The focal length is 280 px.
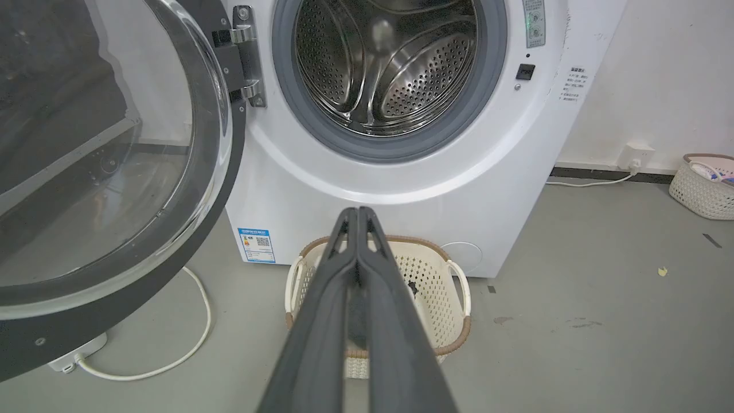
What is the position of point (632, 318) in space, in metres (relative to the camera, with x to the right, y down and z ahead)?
(0.621, 0.275, 0.615)

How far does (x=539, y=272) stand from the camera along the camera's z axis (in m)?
0.715

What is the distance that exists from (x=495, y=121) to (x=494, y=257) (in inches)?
12.26

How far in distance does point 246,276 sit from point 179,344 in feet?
0.605

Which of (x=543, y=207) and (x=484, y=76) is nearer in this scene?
(x=484, y=76)

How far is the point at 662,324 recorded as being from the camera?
600mm

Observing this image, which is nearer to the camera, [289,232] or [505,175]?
[505,175]

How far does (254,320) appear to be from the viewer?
22.92 inches

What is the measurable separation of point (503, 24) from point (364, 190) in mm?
337

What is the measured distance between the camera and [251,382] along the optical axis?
49.0 centimetres

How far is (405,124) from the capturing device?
0.503 metres

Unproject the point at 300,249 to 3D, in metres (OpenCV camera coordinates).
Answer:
(-0.146, 0.111, 0.626)

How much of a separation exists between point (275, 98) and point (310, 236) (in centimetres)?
28.8

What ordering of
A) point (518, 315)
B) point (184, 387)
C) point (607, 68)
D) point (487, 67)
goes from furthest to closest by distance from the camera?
point (607, 68)
point (518, 315)
point (184, 387)
point (487, 67)

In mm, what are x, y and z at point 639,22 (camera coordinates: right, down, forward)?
(813, -529, 766)

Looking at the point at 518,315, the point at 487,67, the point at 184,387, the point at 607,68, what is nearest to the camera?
the point at 487,67

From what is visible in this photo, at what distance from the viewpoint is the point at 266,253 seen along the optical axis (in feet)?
2.104

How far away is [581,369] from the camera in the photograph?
1.724 ft

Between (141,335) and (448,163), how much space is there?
27.23 inches

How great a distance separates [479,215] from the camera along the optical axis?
1.780ft

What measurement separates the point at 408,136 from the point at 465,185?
0.136 meters

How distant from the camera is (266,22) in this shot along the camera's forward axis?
1.258ft

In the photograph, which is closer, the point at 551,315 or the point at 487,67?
the point at 487,67
